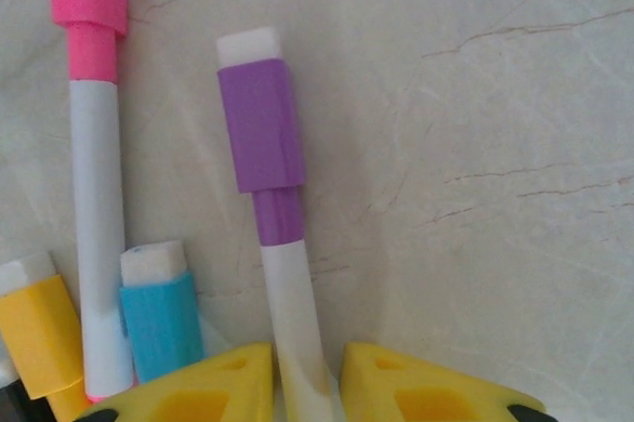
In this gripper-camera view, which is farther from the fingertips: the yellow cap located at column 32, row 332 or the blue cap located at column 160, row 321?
yellow cap

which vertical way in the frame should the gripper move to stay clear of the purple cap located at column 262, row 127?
down

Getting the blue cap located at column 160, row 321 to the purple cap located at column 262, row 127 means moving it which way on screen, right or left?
right

